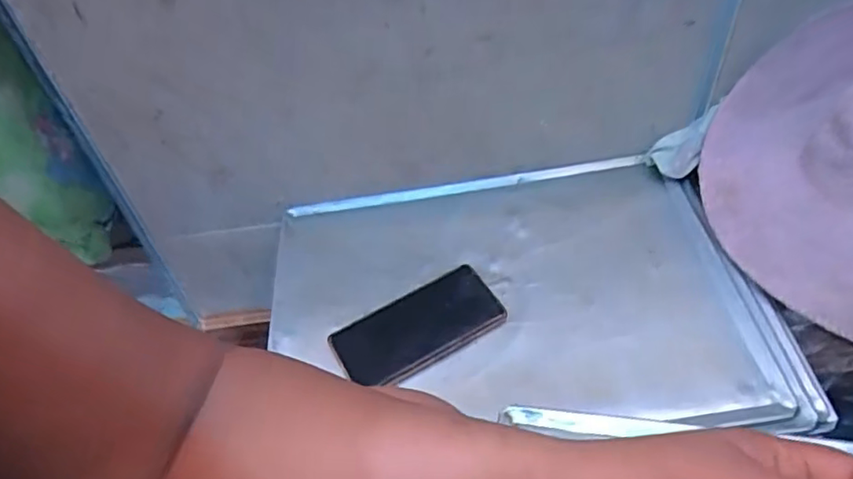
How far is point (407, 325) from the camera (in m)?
0.552
